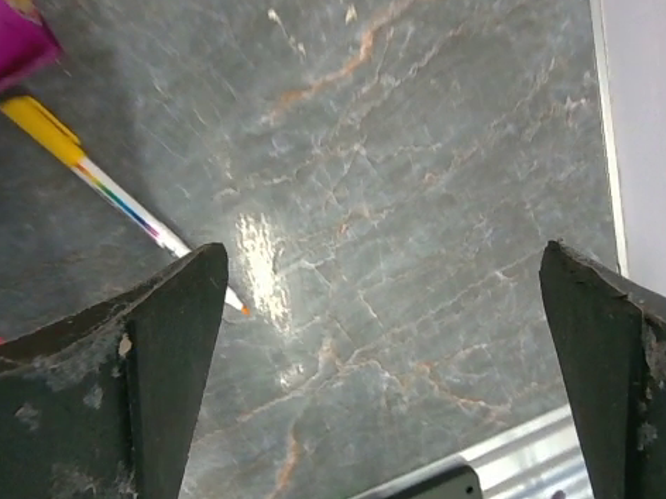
### By how much should the gripper move forward to bring its tips level with the marker seen at column 28, row 113? A rough figure will do.
5 inches.

### The marker seen at column 28, row 113 sideways from the fingers: how far? A rough figure will do.
7 inches left.

